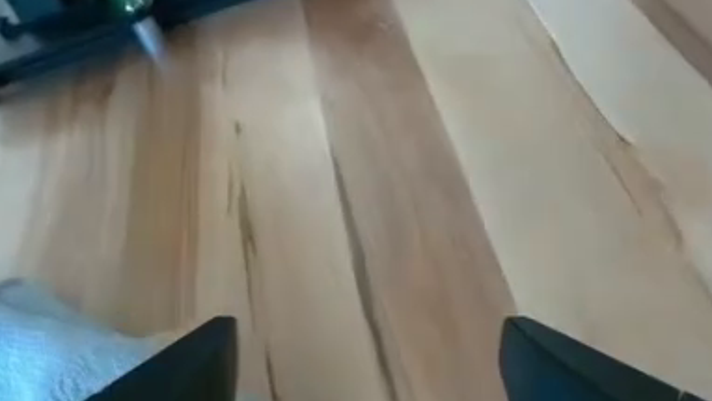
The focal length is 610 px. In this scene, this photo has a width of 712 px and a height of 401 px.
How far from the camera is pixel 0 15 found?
0.334 meters

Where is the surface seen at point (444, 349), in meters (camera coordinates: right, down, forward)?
(0.025, 0.043, 0.171)

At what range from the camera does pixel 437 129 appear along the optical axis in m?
0.233

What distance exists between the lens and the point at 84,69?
33.5 centimetres

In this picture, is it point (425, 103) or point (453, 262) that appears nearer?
point (453, 262)

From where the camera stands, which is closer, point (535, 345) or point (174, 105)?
point (535, 345)

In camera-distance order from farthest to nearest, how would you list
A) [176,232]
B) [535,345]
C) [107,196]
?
[107,196] > [176,232] > [535,345]

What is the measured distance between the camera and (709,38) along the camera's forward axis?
0.229m

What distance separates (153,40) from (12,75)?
0.085 m

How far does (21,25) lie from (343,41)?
0.183 m

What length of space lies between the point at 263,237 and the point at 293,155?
4.2 cm

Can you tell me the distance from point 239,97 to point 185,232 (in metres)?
0.078

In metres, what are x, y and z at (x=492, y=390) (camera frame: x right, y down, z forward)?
(0.036, 0.051, 0.160)

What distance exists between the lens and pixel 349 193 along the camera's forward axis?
22.1cm

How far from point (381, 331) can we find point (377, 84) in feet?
0.388

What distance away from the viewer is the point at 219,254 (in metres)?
0.217

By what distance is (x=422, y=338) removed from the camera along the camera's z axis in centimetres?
17.5

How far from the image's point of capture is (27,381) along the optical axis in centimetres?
16.2

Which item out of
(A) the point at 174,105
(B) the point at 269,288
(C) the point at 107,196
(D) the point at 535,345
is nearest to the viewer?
(D) the point at 535,345

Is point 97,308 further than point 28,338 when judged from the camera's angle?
Yes

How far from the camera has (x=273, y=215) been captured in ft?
0.732

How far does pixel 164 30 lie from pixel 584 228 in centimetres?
25.6

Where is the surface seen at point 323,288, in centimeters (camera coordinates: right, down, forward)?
(-1.1, 2.9, 19.6)
